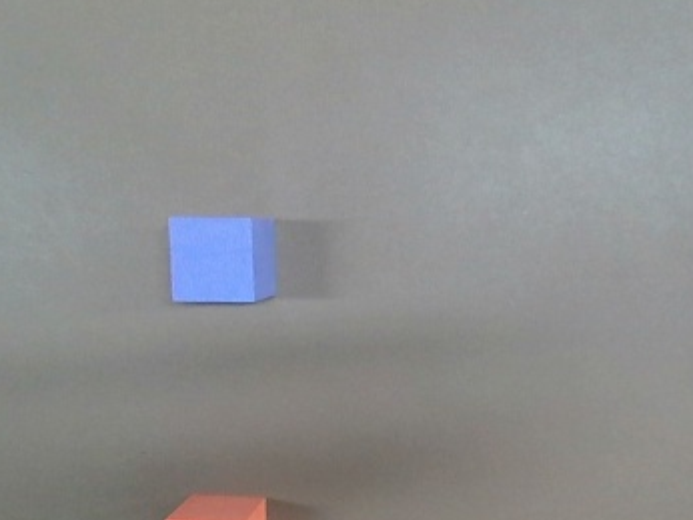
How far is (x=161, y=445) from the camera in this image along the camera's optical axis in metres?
0.65

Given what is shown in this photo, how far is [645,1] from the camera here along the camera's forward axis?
567 millimetres

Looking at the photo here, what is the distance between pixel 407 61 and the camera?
0.60 m

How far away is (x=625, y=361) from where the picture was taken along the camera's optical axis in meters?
0.58

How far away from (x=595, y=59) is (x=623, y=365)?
23.5 centimetres

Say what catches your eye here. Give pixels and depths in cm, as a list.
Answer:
- purple block [221,259]: 57.0 cm

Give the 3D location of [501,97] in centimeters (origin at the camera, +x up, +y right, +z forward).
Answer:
(12.3, 11.8, 58.9)

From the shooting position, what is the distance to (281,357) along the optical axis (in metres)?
0.63

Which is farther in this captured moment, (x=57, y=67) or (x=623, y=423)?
(x=57, y=67)

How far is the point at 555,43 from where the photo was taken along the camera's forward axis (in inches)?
22.84

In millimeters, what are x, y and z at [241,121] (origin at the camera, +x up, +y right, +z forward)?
(105, -78, 625)

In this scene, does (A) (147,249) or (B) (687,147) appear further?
(A) (147,249)

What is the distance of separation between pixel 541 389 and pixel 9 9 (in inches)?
19.73

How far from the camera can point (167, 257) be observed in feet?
2.11

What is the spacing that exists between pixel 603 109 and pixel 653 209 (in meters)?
0.09

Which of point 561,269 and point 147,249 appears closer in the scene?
point 561,269

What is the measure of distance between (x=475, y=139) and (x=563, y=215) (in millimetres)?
89

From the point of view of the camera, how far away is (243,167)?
2.057 ft
